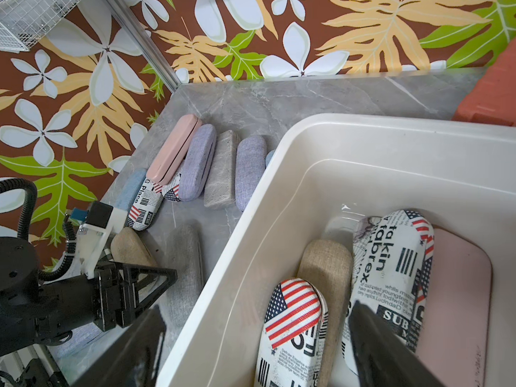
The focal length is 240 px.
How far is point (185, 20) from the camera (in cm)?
61.7
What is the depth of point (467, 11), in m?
0.362
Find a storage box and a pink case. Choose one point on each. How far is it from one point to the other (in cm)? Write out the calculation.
Storage box: pixel (497, 184), depth ≈ 19.0 cm
Pink case: pixel (170, 156), depth ≈ 50.0 cm
Gap in the image plane ≈ 36.5 cm
Depth gap = 50.0 - 19.0 = 31.0 cm
Straight-line distance = sqrt(gap in the image plane^2 + depth gap^2) = sqrt(36.5^2 + 31.0^2) = 47.9 cm
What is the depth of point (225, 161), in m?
0.478
